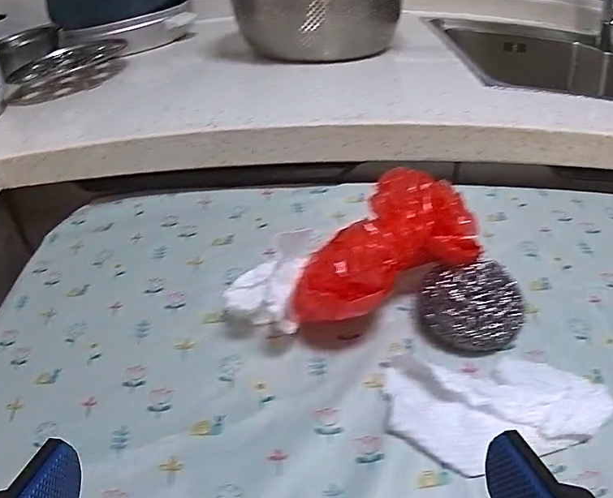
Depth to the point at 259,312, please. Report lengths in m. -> 0.323 m
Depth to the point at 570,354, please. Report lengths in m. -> 0.309 m
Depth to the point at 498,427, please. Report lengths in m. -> 0.262 m
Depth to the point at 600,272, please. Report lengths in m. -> 0.375 m
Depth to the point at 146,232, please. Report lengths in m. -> 0.461 m
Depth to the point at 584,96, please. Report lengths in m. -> 0.532 m
